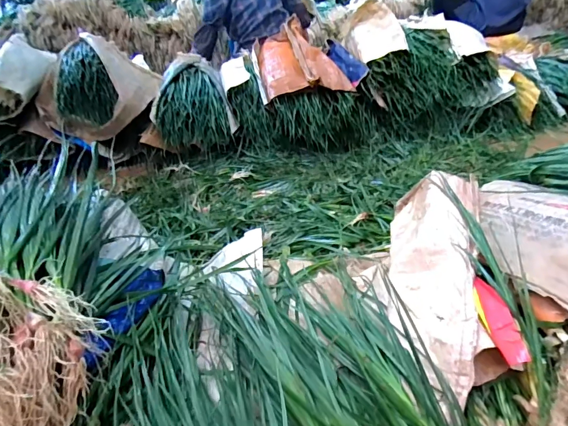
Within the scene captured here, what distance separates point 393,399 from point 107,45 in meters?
1.84

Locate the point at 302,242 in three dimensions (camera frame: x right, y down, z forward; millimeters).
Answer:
(53, 83, 1093)

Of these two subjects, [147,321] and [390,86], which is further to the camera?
[390,86]

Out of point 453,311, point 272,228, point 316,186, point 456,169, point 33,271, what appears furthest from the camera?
point 456,169

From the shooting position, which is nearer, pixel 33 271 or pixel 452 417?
pixel 33 271

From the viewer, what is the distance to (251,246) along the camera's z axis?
778mm

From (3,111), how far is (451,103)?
1.92 m

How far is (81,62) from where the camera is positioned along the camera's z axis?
65.29 inches

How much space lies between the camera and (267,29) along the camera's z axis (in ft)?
7.09

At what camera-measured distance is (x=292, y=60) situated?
1707 millimetres

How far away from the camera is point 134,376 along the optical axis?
0.50m

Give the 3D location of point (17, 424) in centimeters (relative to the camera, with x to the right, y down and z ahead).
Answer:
(-24.7, 19.6, 35.7)

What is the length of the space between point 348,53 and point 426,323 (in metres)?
1.49

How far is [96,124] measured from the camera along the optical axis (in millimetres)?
1626

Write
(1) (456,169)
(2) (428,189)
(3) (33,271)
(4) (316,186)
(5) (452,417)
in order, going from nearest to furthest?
(3) (33,271), (5) (452,417), (2) (428,189), (4) (316,186), (1) (456,169)

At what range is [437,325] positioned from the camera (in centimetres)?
62.5

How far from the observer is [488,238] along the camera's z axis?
68.8cm

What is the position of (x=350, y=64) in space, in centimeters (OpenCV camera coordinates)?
(29.8, -67.1, 173.9)

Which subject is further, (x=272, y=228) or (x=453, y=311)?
(x=272, y=228)

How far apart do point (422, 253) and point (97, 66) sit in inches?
60.98

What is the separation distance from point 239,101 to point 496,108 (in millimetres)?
1224

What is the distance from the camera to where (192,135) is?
1.63 m

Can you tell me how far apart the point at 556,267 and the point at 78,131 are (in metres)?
1.76
